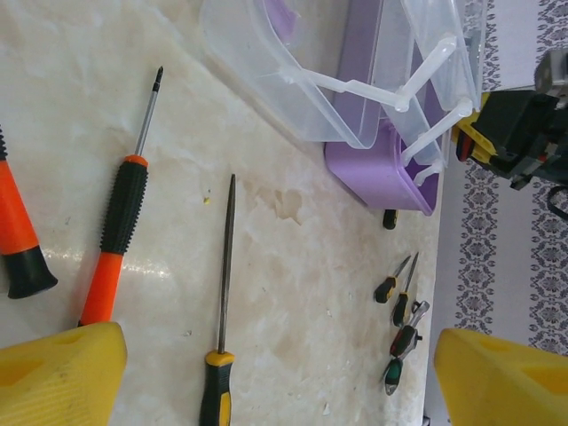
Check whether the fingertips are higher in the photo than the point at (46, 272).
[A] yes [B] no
[B]
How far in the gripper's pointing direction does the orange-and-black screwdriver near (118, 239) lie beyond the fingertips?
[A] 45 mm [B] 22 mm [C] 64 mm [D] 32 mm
[C]
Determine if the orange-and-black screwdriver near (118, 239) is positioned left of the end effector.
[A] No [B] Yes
[B]
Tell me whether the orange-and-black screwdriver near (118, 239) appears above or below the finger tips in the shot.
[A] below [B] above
[B]
